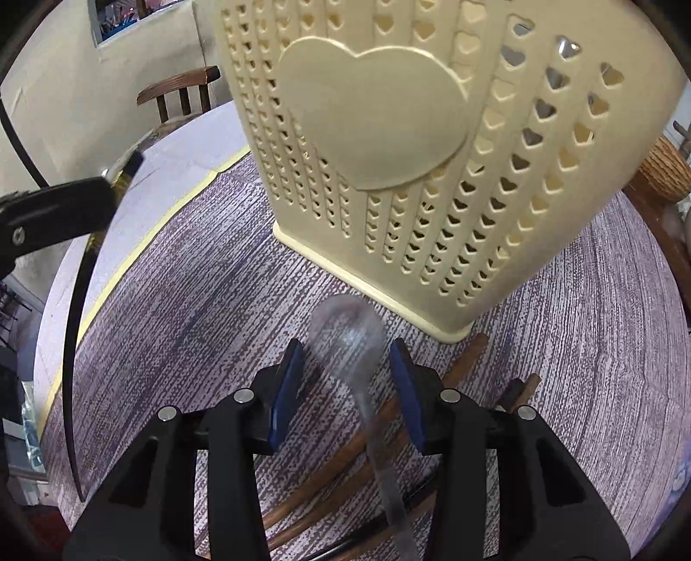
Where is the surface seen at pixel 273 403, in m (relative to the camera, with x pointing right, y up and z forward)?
(-0.023, -0.039, 0.075)

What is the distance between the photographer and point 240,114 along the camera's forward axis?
0.288 ft

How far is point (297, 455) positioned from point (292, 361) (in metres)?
0.048

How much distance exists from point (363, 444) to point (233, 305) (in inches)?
3.87

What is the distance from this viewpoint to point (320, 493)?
91 mm

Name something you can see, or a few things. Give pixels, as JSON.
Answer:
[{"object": "clear plastic spoon", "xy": [348, 335]}]

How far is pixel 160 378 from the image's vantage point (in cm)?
11.5

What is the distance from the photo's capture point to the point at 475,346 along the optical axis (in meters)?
0.123

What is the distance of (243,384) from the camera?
4.60 inches

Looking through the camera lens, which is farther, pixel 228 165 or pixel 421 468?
pixel 228 165

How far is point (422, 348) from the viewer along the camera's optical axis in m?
0.127

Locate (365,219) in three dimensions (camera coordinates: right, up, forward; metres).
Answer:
(0.007, 0.022, 0.096)

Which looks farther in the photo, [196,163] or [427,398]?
[196,163]

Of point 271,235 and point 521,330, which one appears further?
point 271,235

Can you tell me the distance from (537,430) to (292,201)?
0.453 ft

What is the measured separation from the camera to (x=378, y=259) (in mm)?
113

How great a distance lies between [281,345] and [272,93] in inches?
4.36

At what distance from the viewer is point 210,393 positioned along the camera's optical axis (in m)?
0.113
